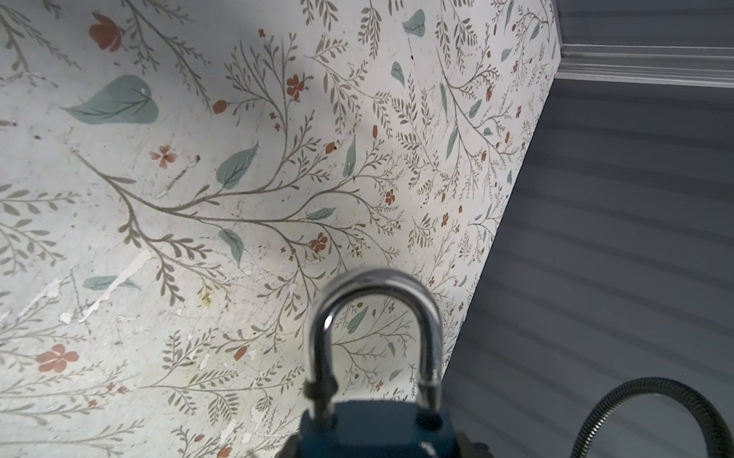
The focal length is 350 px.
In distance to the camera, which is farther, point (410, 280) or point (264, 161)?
point (264, 161)

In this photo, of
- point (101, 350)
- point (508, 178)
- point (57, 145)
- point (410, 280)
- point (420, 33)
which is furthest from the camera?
point (508, 178)

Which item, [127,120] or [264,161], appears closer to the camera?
[127,120]

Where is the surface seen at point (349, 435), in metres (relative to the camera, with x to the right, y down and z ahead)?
(-0.004, 0.045, 0.078)

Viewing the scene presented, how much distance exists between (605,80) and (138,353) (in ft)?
2.456

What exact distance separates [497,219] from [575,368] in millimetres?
257

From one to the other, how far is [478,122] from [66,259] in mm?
408

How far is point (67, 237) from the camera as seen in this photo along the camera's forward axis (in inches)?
6.11

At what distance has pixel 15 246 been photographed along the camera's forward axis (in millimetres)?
143

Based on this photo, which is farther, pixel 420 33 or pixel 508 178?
pixel 508 178

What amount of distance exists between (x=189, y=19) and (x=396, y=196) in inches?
8.32

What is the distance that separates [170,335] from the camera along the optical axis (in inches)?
7.95

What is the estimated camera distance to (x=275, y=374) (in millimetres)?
277

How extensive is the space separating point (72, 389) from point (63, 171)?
0.330ft

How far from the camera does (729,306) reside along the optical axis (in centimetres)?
46.4

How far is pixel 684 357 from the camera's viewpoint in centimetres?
47.7

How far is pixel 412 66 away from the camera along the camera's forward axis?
1.001 feet

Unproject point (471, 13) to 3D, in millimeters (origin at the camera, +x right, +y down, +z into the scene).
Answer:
(103, -195, 353)

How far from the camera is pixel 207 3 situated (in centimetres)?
17.5

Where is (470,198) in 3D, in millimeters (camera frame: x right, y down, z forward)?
(141, -37, 477)

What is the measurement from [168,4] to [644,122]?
67.6 cm

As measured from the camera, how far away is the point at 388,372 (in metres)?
0.431

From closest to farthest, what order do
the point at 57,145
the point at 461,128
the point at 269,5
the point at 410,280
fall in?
the point at 410,280 < the point at 57,145 < the point at 269,5 < the point at 461,128
